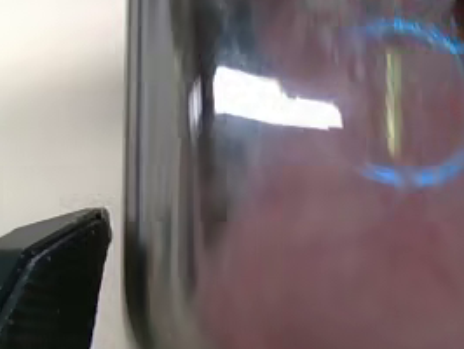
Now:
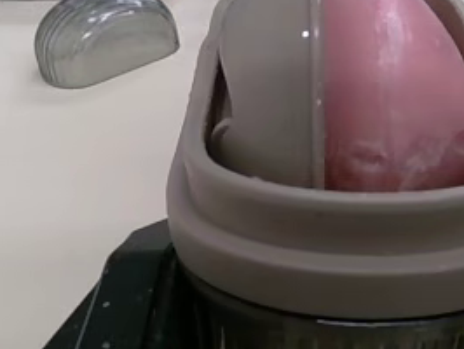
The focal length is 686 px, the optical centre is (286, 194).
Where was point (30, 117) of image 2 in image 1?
out of view
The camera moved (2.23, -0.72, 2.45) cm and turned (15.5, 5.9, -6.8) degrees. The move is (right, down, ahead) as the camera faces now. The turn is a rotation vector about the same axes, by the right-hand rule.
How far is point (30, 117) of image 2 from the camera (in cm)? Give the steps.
Same point in image 1: out of view, so can't triangulate
Depth by eye ≈ 28.3 cm
